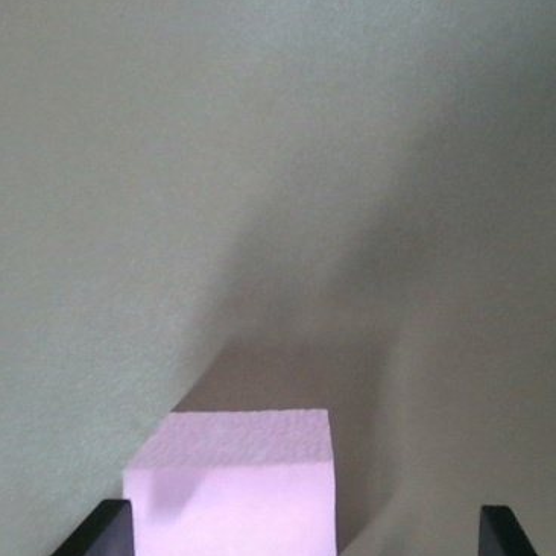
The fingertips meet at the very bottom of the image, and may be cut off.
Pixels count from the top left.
Operator: how much to nudge the hand left or right for the pale pink block located at (x=228, y=489)
Measure in cm.
Robot: 2cm to the left, roughly.
Operator: Looking at the wrist feed, should the fingers be moved up or down to point at the pale pink block located at (x=228, y=489)?
Robot: Should be up.
